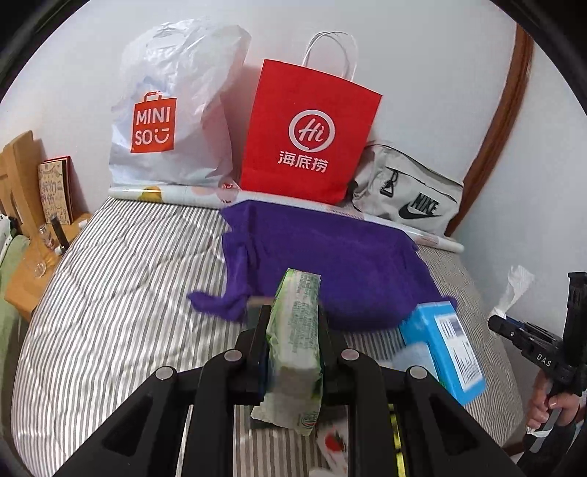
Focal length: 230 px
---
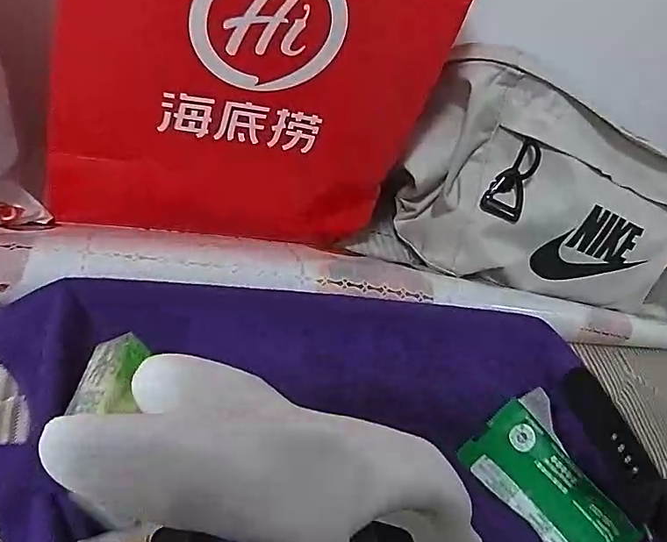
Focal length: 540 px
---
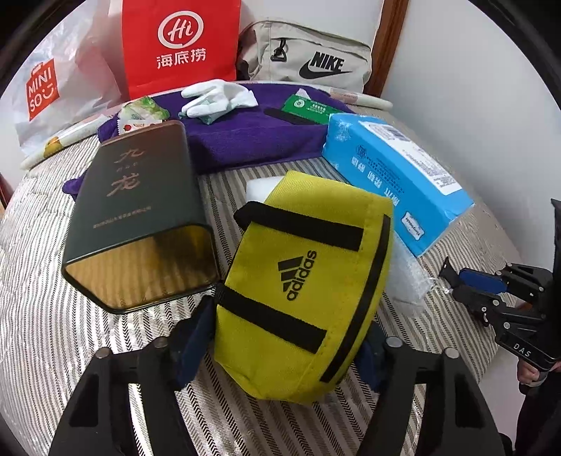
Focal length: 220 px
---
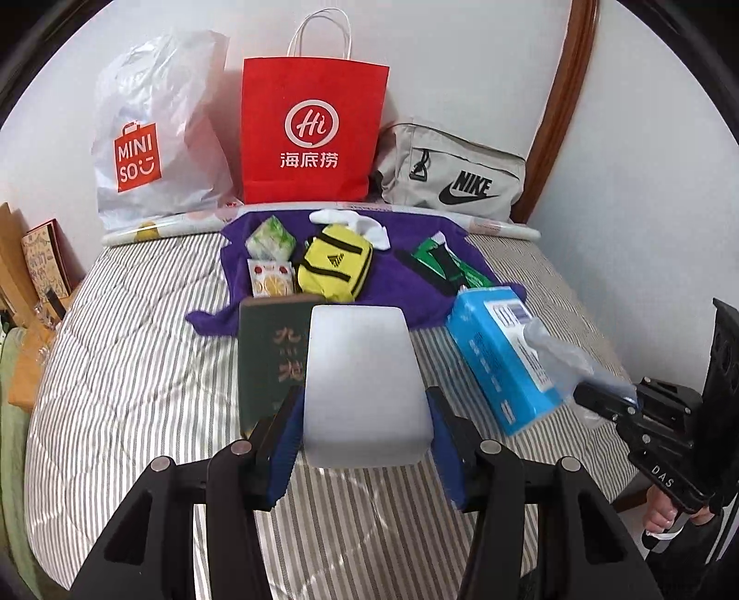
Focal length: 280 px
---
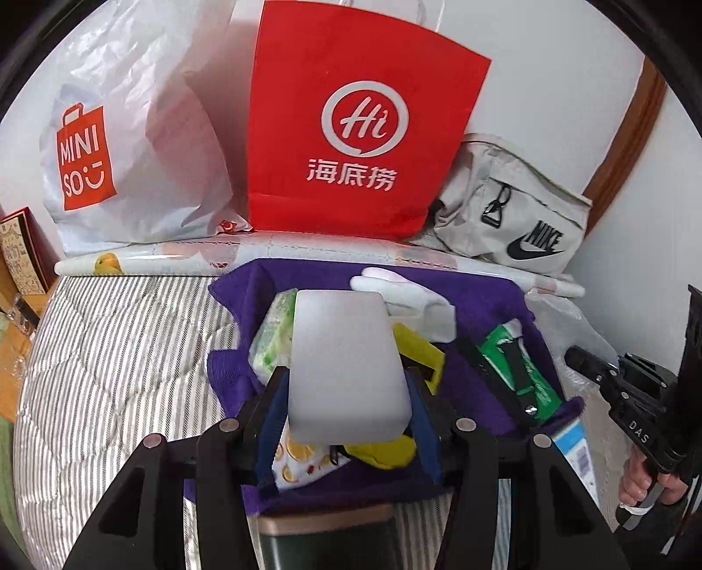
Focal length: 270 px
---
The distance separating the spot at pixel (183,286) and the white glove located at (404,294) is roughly 9 in.
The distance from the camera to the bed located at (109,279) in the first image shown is 9 in.
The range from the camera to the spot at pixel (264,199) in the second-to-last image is 18 in.
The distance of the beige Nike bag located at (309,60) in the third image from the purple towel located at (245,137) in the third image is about 13 in.
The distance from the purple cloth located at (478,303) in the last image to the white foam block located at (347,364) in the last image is 10 in.
